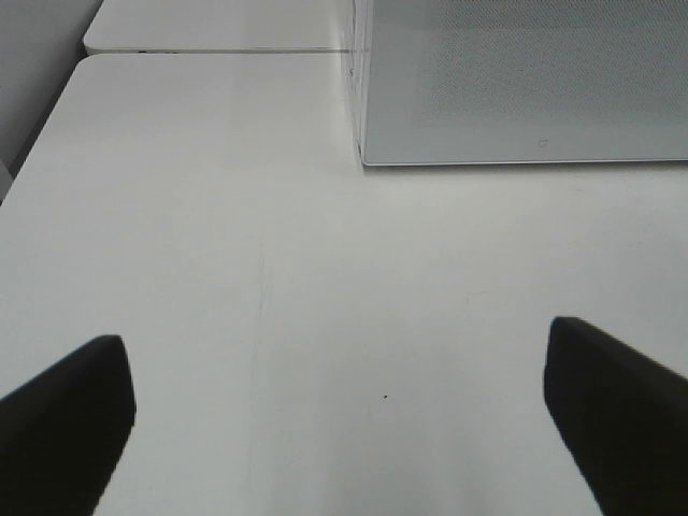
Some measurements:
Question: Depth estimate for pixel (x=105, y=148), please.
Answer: Looks like 56.4 cm.

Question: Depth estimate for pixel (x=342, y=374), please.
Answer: Looks like 39.5 cm.

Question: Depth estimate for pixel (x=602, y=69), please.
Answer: Looks like 45.8 cm.

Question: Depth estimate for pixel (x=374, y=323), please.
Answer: Looks like 42.4 cm.

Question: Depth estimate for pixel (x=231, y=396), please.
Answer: Looks like 38.4 cm.

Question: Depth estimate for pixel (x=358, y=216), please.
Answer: Looks like 50.1 cm.

